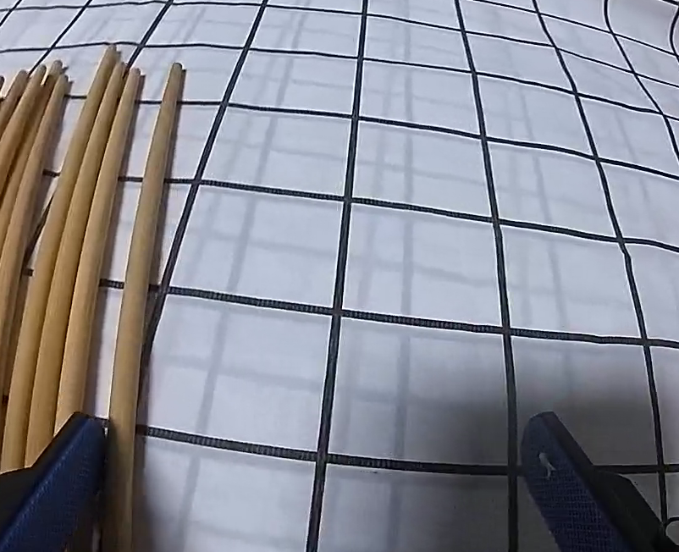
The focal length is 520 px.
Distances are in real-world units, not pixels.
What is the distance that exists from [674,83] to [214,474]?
0.927 feet

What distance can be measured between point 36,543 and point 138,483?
0.124ft

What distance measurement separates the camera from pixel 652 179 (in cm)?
17.8

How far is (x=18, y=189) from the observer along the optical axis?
0.483 ft

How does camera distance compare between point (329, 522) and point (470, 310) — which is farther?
point (470, 310)

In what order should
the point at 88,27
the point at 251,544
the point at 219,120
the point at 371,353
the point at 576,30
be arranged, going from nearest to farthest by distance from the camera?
the point at 251,544 < the point at 371,353 < the point at 219,120 < the point at 88,27 < the point at 576,30

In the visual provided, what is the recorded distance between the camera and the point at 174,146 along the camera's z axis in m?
0.165

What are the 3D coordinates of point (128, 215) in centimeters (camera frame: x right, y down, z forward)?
(-6.4, -1.9, 14.9)

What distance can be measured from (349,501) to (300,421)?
22 mm

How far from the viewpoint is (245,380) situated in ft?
0.409

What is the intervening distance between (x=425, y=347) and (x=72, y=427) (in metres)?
0.088

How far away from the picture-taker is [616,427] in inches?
4.87

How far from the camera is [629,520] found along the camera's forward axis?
6.8 cm

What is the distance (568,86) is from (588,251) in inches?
3.67

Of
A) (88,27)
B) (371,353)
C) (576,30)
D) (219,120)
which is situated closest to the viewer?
(371,353)

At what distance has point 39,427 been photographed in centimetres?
10.7

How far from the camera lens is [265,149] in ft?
0.548

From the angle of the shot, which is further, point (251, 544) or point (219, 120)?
point (219, 120)

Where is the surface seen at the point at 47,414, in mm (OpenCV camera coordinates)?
(-71, 34, 109)

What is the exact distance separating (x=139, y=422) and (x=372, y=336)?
0.063 meters

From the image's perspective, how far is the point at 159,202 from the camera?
15.1 cm

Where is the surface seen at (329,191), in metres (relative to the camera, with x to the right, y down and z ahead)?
(-0.003, -0.026, 0.159)

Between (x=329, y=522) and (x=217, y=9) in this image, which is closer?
(x=329, y=522)
